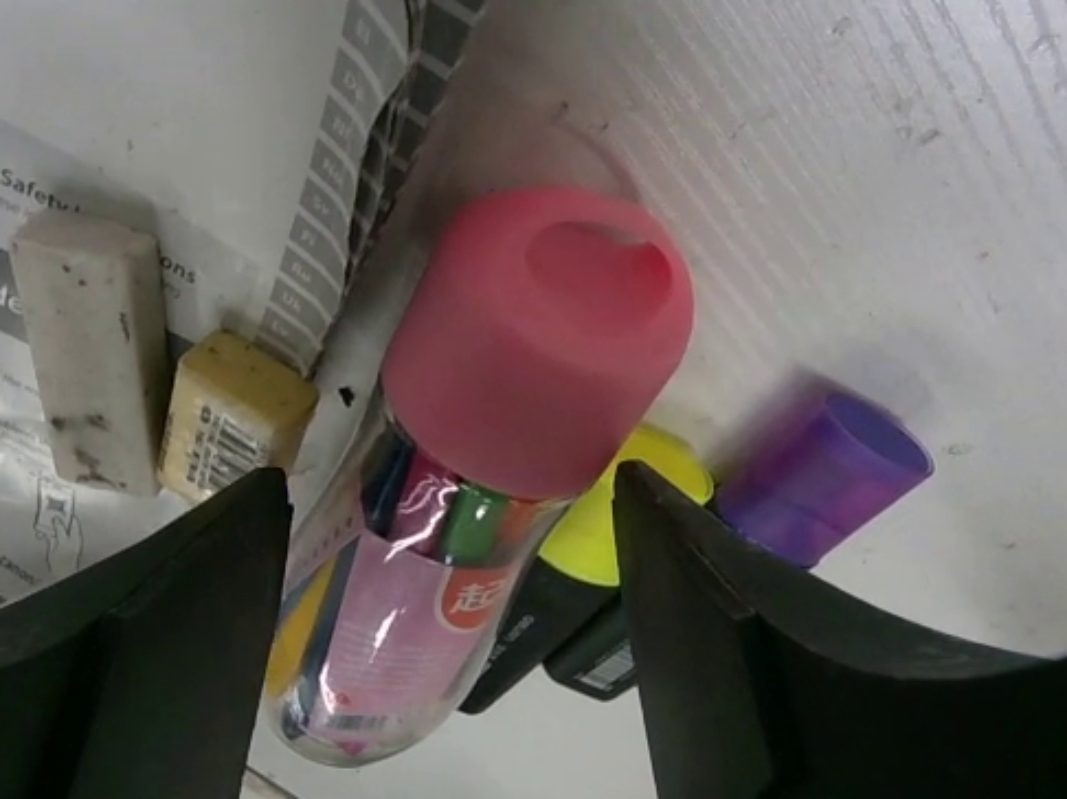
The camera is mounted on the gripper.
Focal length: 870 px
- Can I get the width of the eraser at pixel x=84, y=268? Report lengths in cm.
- That'd be about 2.2cm.
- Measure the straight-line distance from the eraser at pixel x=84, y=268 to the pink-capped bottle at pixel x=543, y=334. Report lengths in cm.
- approx 7.5cm
